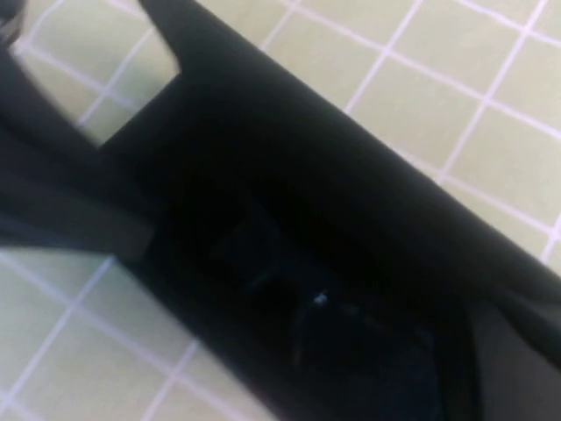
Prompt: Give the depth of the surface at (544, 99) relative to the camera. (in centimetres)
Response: 21.6 cm.

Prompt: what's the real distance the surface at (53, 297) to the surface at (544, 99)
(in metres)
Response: I get 0.211 m.

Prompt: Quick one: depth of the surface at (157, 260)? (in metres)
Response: Roughly 0.211 m.

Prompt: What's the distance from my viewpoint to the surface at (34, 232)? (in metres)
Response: About 0.143 m.

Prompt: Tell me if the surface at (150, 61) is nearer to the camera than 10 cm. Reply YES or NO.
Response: NO

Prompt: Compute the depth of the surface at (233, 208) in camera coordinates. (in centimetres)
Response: It's roughly 21.5 cm from the lens.

